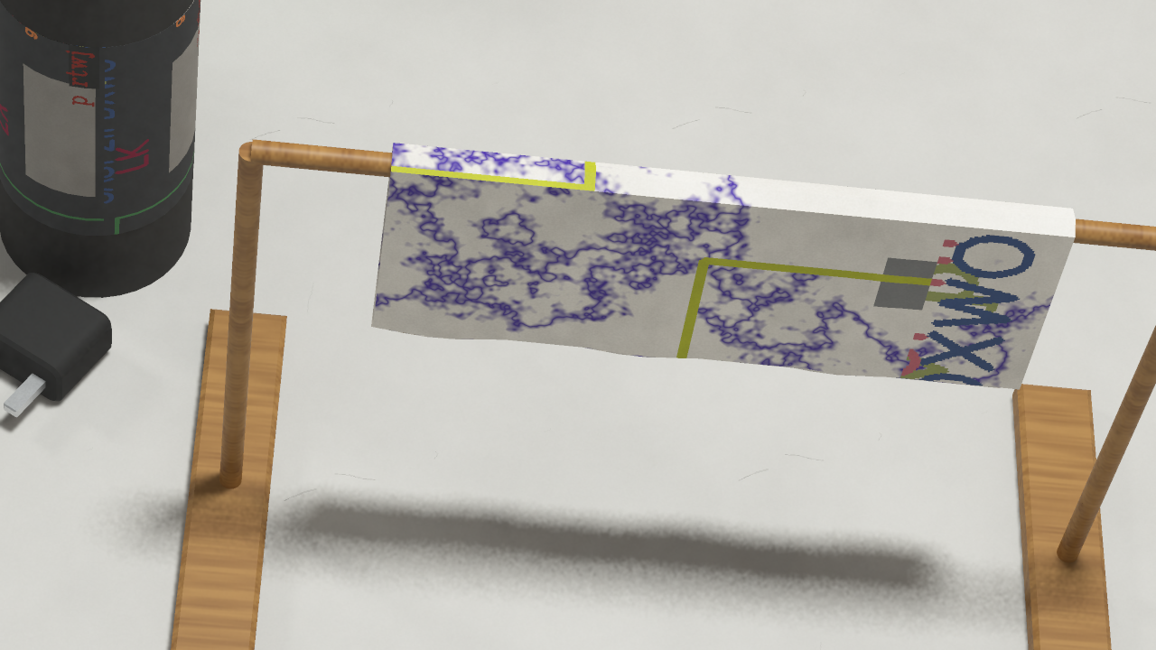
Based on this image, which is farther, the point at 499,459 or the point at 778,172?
the point at 778,172

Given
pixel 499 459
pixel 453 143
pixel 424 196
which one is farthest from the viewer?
pixel 453 143

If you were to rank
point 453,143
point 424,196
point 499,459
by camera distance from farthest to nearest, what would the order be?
point 453,143 → point 499,459 → point 424,196

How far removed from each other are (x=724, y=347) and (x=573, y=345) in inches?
2.08

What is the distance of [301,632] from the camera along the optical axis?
48.14 inches

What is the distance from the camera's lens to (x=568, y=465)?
4.203 ft

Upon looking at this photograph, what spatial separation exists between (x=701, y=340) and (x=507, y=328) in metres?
0.068

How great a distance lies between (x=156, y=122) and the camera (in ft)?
4.031

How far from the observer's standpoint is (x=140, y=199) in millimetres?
1260

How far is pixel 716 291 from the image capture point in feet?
3.703

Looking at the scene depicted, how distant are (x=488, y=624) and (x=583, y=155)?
232mm

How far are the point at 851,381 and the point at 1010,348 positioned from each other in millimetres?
177

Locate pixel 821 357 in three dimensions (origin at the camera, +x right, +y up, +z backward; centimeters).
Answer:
(8.5, -1.2, -115.6)

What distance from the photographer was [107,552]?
4.045 feet

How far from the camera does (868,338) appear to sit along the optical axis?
114.6cm

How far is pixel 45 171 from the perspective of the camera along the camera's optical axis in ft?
4.078

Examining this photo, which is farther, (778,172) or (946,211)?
(778,172)

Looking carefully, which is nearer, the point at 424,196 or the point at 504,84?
the point at 424,196

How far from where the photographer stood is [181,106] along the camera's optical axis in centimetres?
123.7

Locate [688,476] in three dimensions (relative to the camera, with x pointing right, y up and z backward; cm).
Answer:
(4.3, -5.9, -128.5)

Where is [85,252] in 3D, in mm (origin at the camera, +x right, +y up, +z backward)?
(-190, 28, -1277)

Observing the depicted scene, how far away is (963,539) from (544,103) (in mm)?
262

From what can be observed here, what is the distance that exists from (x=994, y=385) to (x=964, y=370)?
1.4cm
